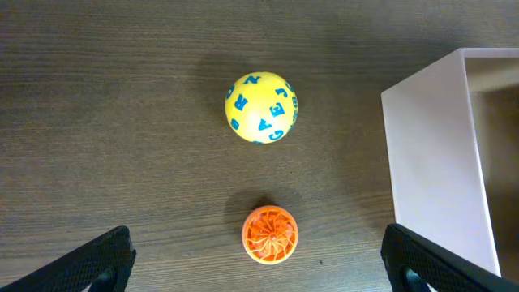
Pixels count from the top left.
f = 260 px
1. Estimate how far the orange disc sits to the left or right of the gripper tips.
Right by 0.8 centimetres
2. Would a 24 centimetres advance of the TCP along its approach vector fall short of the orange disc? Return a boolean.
False
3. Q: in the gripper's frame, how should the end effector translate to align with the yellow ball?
Right by 0.0 centimetres, up by 1.3 centimetres
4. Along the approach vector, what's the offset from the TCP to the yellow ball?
14.0 centimetres
